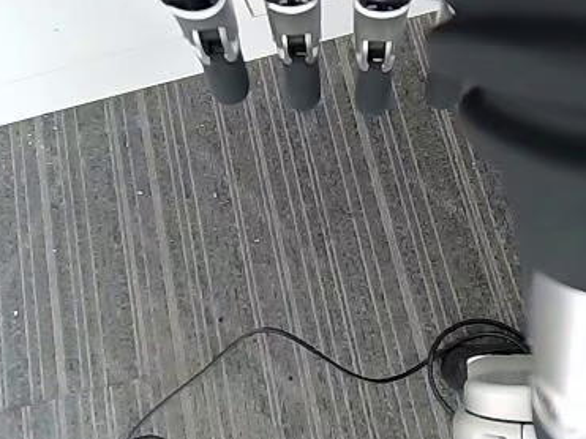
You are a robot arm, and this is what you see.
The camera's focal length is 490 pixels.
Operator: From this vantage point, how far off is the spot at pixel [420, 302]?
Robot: Approx. 655 mm.
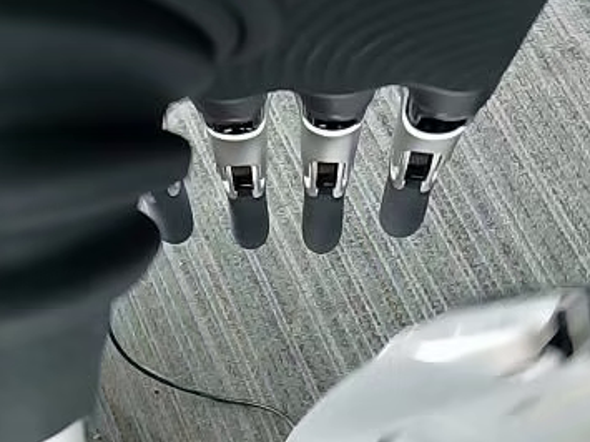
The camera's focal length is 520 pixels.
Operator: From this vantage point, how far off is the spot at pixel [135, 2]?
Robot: Approx. 52 mm.
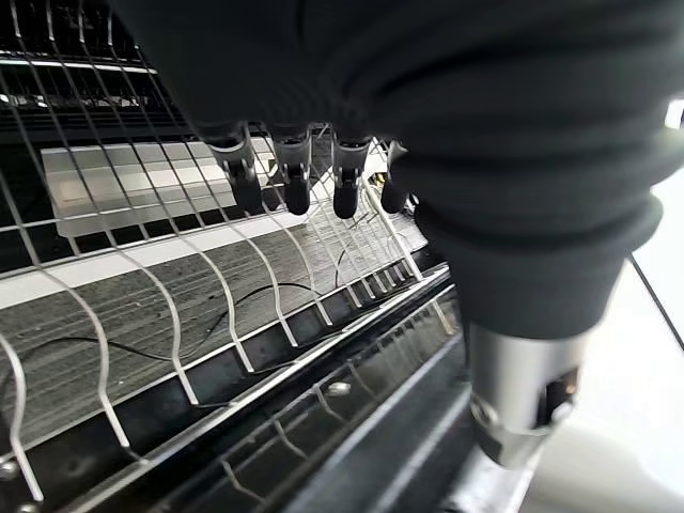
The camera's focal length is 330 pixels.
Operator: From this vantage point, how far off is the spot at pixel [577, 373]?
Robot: Approx. 79 mm.
